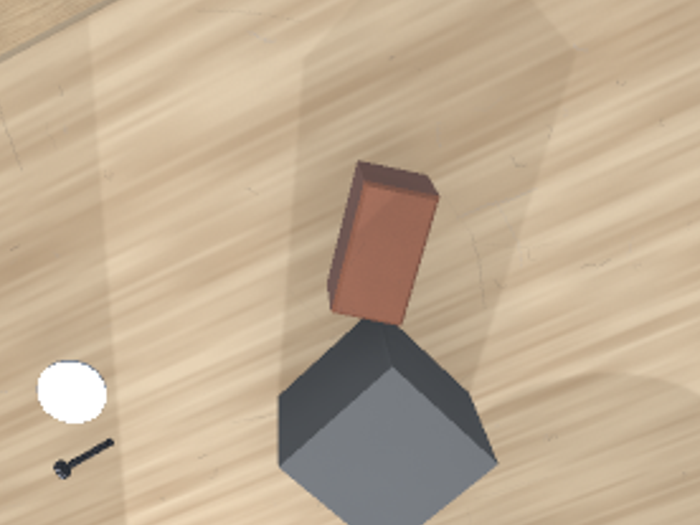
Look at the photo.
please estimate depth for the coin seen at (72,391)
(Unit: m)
Around 0.319 meters.
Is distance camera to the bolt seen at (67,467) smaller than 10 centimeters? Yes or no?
No.
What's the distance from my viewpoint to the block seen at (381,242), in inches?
Around 11.1 inches.
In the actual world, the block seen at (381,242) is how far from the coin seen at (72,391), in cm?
Around 12.4 centimeters.
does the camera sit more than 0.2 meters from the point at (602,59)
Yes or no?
Yes.
